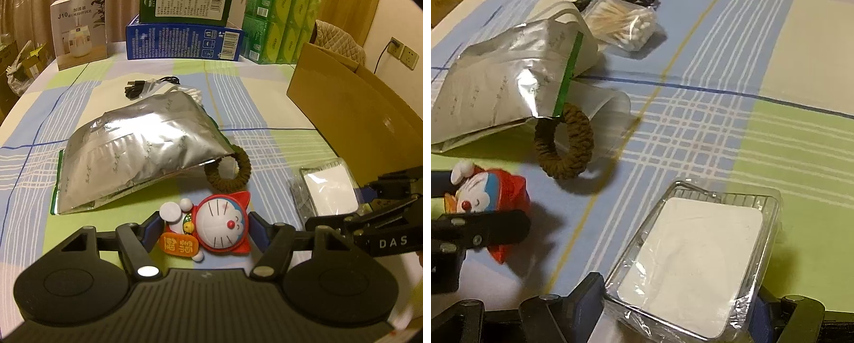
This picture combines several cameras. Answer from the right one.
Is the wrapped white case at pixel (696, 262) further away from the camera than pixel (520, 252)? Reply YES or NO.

NO

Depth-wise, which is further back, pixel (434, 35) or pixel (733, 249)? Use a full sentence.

Of the two, pixel (434, 35) and pixel (733, 249), the farther is pixel (434, 35).

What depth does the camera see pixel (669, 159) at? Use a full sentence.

The distance between the lens and pixel (669, 159) is 0.234 metres.

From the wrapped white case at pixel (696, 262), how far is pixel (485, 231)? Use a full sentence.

The distance from the wrapped white case at pixel (696, 262) to pixel (485, 231) is 0.098 metres.

